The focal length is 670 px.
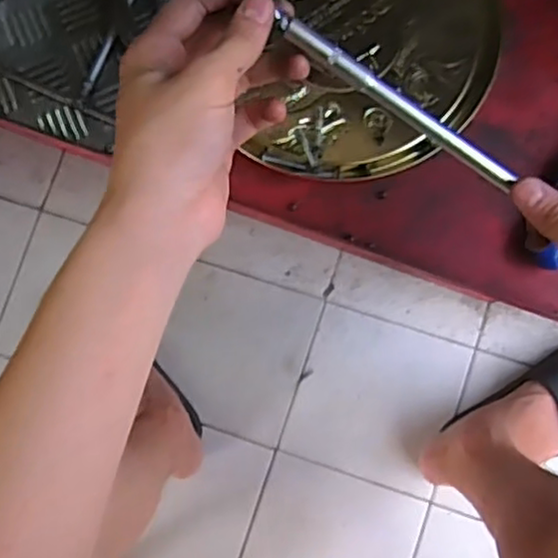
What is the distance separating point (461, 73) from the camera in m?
0.571

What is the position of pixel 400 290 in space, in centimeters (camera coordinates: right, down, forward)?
(15.4, 1.7, 85.7)

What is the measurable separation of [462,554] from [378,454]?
6.00 inches

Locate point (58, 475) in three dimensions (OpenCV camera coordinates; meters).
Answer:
(-0.093, 0.083, 0.275)

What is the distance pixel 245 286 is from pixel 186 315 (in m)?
0.085

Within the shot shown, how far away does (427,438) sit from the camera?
0.828 meters

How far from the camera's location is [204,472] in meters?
0.818

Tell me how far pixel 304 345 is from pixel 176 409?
0.640 ft

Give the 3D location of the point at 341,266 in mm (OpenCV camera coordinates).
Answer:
(80, -15, 861)

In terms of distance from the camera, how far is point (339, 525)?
81.2cm

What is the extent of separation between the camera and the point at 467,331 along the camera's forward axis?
0.848 m

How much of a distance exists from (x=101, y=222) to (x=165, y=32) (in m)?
0.106

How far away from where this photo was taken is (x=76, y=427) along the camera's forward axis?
0.917ft

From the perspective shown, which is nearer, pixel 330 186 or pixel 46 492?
pixel 46 492

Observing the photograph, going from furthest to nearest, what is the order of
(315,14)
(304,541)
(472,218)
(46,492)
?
(304,541) > (315,14) > (472,218) > (46,492)

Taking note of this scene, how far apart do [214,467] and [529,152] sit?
51.1 cm

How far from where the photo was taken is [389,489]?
31.97 inches

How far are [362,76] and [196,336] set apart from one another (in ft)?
1.878

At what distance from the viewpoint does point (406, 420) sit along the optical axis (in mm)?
833

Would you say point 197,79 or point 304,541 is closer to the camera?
point 197,79

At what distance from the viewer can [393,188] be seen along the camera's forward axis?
55.0 centimetres

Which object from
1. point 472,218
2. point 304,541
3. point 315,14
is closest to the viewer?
point 472,218
